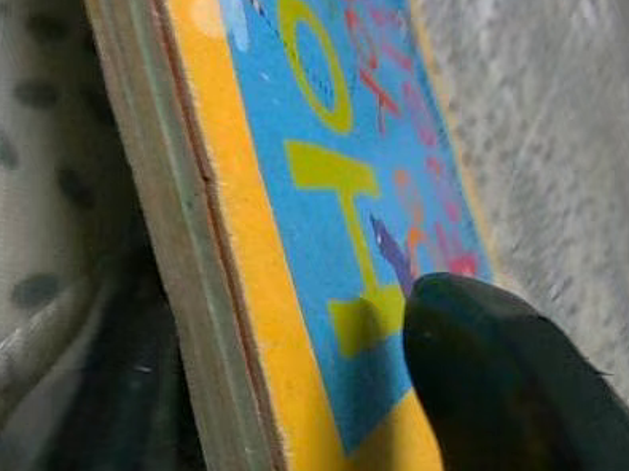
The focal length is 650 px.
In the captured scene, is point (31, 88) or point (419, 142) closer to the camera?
point (31, 88)

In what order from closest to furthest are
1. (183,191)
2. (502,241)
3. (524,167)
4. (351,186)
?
(183,191) < (351,186) < (502,241) < (524,167)

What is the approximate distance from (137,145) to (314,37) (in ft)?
0.205

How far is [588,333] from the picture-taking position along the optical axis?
30.8 centimetres

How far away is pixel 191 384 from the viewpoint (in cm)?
8.1

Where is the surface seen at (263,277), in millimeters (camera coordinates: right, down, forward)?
(-7, 6, 85)

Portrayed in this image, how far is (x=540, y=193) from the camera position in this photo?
0.978ft

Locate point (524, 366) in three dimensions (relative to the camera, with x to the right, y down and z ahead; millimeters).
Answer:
(23, 15, 73)

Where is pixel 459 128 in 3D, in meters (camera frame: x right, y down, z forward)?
(0.053, -0.039, 0.242)

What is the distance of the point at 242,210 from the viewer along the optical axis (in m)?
0.085

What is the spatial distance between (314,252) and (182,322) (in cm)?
2.8

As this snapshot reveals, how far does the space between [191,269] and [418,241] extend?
85mm

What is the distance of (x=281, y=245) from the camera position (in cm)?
9.2

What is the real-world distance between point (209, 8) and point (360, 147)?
0.054 metres

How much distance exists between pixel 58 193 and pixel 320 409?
4.9 centimetres

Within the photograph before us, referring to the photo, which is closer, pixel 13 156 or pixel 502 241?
pixel 13 156

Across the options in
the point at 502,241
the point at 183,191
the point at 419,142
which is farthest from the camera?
the point at 502,241

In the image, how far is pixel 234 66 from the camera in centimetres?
9.6

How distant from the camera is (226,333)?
0.079m

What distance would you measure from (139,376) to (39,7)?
0.062 meters

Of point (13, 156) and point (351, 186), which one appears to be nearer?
point (13, 156)

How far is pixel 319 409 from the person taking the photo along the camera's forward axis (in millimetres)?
88

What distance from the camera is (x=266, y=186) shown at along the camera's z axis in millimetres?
93
